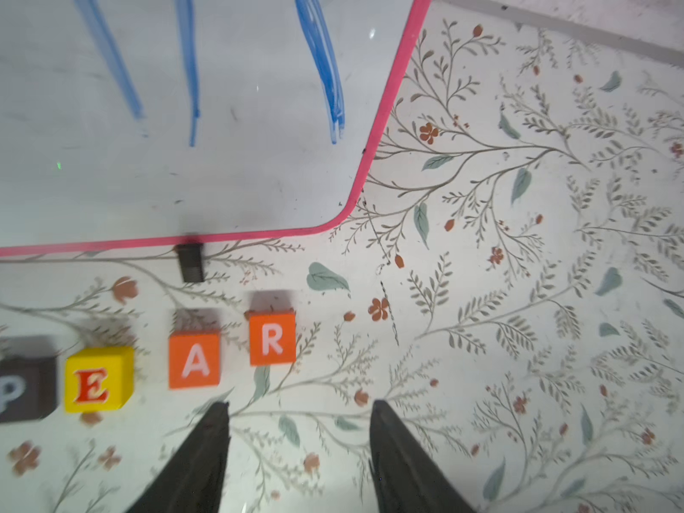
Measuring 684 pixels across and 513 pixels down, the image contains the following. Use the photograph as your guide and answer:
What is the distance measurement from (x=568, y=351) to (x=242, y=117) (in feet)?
1.00

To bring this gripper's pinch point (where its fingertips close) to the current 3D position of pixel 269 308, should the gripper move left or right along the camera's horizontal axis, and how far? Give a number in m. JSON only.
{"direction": "left", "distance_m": 0.039}

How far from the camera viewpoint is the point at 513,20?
0.858ft

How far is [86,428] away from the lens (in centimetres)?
15.9

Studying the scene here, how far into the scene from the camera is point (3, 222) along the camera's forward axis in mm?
120

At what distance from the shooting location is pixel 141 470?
0.17 m

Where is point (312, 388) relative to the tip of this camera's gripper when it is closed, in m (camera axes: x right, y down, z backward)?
(-0.010, 0.038, -0.107)

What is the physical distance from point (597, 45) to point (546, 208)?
0.501ft

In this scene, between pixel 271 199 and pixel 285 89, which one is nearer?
pixel 285 89

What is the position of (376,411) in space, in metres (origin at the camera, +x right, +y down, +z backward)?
(0.010, 0.047, -0.095)

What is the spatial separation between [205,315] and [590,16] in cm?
40.4

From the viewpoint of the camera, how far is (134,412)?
0.17 metres

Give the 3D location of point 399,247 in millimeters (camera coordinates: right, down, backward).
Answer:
(42, -7, -225)

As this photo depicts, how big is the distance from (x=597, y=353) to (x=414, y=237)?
0.626 ft

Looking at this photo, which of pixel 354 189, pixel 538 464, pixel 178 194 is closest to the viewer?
pixel 178 194

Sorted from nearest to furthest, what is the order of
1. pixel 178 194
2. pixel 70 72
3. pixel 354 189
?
1. pixel 70 72
2. pixel 178 194
3. pixel 354 189

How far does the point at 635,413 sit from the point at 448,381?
18.1cm

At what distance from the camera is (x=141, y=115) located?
0.346 ft

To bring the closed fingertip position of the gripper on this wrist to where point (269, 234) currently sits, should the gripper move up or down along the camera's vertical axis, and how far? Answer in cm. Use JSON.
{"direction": "up", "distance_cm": 6.2}

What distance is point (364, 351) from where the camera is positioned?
0.702ft

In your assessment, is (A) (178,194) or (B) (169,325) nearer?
(A) (178,194)

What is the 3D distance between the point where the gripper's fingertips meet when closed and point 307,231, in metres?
0.11

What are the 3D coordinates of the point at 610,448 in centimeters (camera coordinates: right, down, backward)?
(22.4, 15.2, -27.5)

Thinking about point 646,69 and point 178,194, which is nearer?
point 178,194

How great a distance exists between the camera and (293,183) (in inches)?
5.90

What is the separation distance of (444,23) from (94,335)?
33.2cm

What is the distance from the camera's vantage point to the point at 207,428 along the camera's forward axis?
76 mm
